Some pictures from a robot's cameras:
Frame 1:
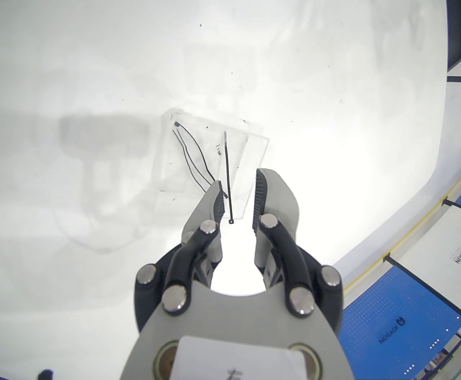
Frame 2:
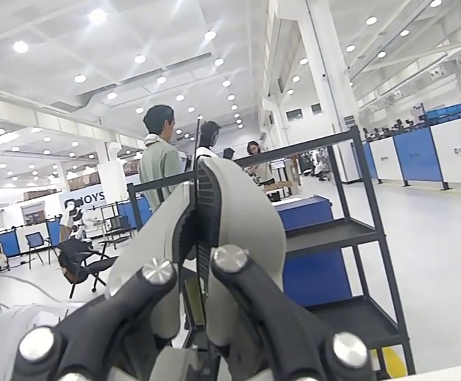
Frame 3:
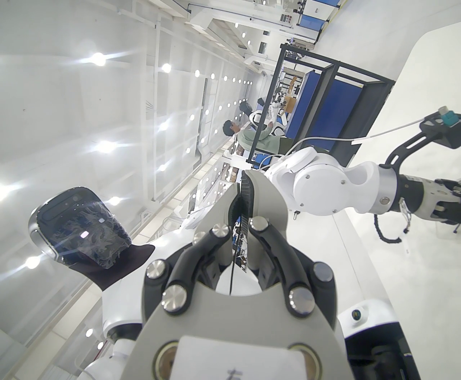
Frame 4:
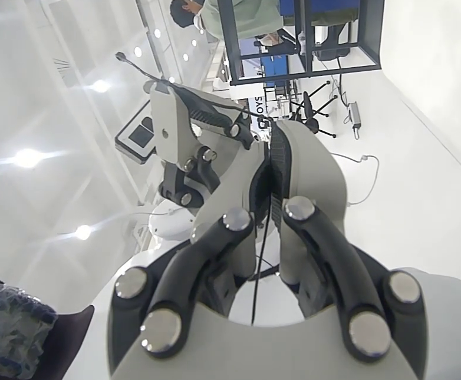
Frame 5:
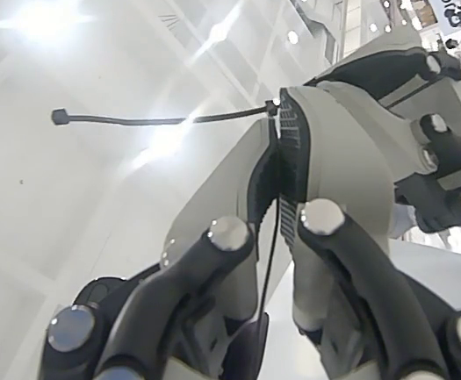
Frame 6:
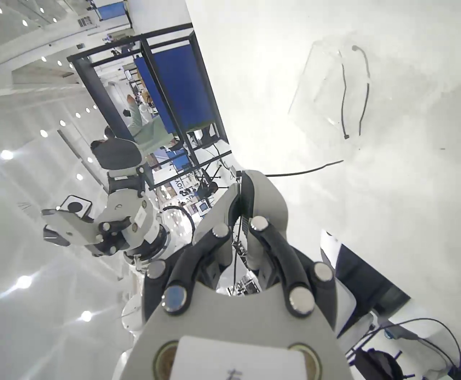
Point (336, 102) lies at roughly 20.2 centimeters from the camera.
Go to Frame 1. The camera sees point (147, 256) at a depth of 20.8 centimeters.
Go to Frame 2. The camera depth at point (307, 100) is 585.5 centimeters.
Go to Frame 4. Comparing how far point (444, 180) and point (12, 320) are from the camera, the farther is point (444, 180).
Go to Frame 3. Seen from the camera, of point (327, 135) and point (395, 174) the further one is point (327, 135).
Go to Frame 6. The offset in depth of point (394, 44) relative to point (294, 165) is -20.6 centimeters.
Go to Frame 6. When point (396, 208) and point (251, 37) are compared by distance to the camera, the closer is point (396, 208).
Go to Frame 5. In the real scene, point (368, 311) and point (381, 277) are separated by 0.7 centimeters, point to point.
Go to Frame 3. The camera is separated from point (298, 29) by 492.4 centimeters.
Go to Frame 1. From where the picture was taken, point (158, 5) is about 12.2 centimeters away.
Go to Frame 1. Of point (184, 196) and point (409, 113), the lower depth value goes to point (184, 196).
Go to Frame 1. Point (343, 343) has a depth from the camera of 200.8 centimeters.
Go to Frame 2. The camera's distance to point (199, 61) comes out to 574.6 centimeters.
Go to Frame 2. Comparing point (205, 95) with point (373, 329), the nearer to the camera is point (373, 329).
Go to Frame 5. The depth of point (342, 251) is 8.6 centimeters.
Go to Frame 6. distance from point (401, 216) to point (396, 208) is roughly 0.9 centimeters
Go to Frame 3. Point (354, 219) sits 54.4 centimeters from the camera.
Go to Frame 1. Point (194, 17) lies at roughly 13.4 centimeters from the camera.
